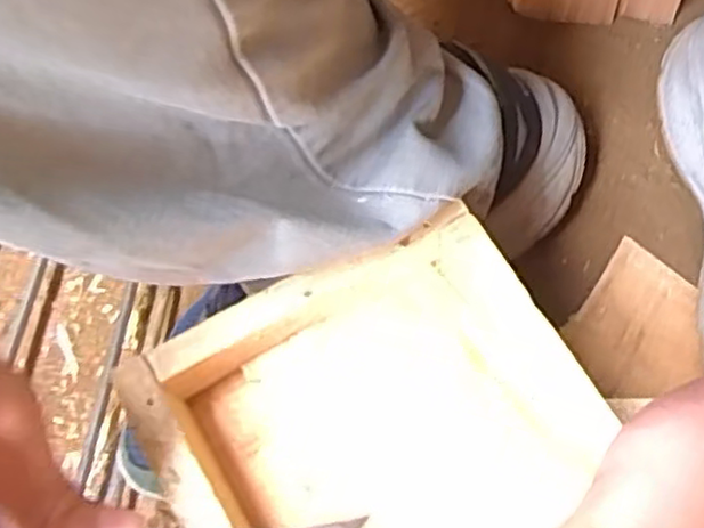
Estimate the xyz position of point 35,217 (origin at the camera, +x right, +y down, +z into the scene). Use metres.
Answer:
(-0.080, -0.012, 0.223)

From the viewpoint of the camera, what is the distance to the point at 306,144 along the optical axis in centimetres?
29.2

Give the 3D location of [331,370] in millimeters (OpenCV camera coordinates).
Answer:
(-7, 44, 336)

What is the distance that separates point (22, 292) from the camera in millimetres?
574

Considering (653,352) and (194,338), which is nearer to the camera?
(194,338)

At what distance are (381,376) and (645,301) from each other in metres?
0.180

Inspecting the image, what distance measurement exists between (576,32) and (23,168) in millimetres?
372

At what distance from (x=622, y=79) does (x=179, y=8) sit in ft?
1.161

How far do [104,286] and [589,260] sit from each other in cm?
32.1

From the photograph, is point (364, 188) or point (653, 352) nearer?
point (364, 188)

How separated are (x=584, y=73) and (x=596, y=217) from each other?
99 millimetres

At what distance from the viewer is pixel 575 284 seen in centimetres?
43.0

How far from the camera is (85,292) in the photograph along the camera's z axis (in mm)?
561

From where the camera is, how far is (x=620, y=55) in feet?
1.567

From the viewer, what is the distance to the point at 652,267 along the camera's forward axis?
1.425 feet

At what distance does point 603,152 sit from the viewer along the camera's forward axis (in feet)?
1.501

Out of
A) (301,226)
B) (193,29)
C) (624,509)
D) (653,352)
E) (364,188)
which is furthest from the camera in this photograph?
(653,352)

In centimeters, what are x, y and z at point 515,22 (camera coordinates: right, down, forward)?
(10.7, -15.8, 49.9)

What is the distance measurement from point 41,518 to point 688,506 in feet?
0.628

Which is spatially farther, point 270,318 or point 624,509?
point 270,318

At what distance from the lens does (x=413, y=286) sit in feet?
1.137

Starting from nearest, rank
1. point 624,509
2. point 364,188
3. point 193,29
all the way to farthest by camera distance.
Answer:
1. point 193,29
2. point 624,509
3. point 364,188

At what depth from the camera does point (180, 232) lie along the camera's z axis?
255 mm
